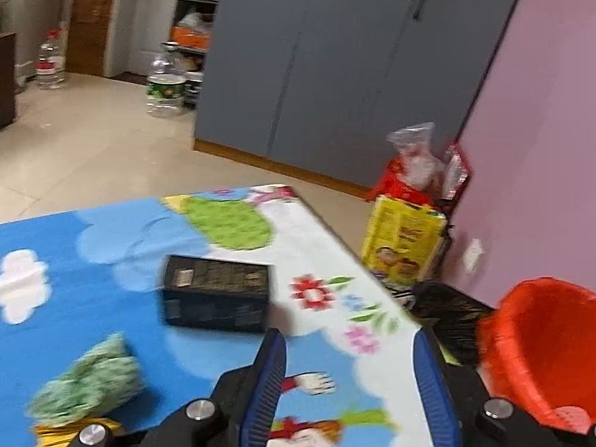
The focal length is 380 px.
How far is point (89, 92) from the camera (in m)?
2.021
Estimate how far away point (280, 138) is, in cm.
167.1
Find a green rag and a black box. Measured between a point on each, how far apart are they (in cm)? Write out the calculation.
Green rag: pixel (102, 380), depth ≈ 17.2 cm
Black box: pixel (204, 292), depth ≈ 24.6 cm
Offset in the image plane ≈ 6.1 cm
Depth offset = 24.6 - 17.2 = 7.4 cm
Total distance = sqrt(offset in the image plane^2 + depth offset^2) = sqrt(6.1^2 + 7.4^2) = 9.6 cm
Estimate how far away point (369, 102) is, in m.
1.551
